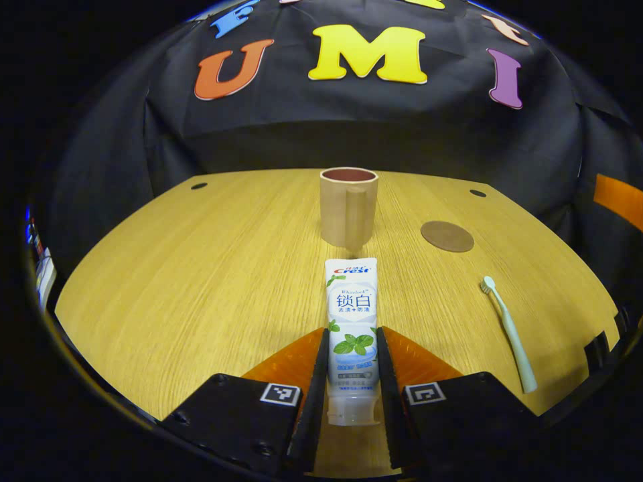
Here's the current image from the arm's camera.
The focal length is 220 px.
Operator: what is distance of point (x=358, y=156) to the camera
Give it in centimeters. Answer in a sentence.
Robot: Point (x=358, y=156) sits 56.5 cm from the camera.
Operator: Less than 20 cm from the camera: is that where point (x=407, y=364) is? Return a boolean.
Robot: true
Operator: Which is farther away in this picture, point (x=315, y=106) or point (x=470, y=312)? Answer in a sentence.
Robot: Of the pair point (x=315, y=106) and point (x=470, y=312), the one farther out is point (x=315, y=106).
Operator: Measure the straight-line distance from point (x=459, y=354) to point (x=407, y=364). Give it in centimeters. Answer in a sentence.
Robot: From point (x=459, y=354) to point (x=407, y=364) it is 10.4 cm.
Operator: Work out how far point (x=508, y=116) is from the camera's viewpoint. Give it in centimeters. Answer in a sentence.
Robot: The camera is separated from point (x=508, y=116) by 35.9 cm.
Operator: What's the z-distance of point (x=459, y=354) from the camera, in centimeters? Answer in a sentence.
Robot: Point (x=459, y=354) lies at roughly 13.7 cm from the camera.
